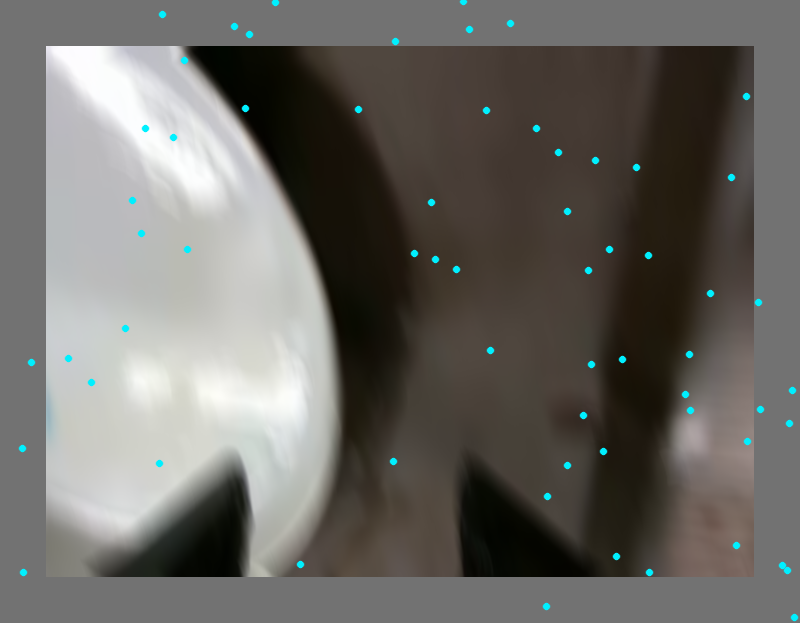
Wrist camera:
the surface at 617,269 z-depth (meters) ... 0.106
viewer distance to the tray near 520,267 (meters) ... 0.109
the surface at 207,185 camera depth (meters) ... 0.106
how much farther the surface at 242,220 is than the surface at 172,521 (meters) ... 0.043
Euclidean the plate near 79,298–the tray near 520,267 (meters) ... 0.115
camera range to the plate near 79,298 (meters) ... 0.122
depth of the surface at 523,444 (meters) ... 0.126
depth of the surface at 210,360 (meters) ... 0.123
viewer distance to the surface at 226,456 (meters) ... 0.132
